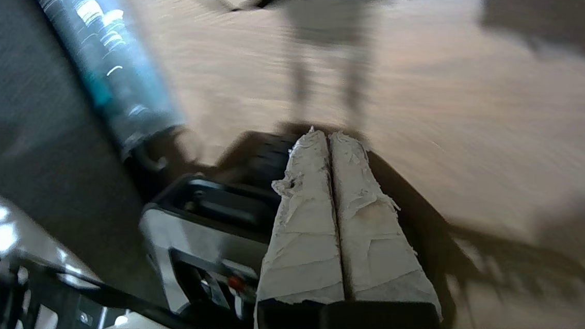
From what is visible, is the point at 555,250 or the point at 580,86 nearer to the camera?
the point at 580,86

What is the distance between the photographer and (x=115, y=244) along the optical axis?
31.11 inches

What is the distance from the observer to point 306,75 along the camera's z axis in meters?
0.53

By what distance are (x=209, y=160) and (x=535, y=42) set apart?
0.66 meters

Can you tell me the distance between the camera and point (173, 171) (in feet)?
2.96

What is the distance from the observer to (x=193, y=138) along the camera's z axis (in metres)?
0.78

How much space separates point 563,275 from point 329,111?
0.50 m

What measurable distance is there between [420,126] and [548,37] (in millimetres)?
188

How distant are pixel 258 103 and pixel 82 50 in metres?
0.36

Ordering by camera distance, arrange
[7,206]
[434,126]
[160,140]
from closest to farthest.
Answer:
[434,126] < [7,206] < [160,140]

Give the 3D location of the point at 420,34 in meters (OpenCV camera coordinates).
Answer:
(0.165, -0.168, 0.423)

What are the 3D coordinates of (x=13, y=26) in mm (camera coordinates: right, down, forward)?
(-466, -230, 556)

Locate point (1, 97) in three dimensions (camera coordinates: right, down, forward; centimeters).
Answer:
(-48.5, -11.1, 55.5)

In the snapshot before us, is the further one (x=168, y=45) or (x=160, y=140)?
(x=160, y=140)

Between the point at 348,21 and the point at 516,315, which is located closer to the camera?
the point at 348,21

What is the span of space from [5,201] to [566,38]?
2.810 feet

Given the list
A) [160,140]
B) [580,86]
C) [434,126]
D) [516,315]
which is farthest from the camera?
[160,140]

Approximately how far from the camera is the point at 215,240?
44.9 centimetres

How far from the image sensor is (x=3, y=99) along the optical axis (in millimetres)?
557

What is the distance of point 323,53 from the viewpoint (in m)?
0.50

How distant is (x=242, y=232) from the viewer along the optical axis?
0.43 m

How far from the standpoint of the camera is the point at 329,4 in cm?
45.0

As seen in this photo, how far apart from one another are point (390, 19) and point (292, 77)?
181 millimetres
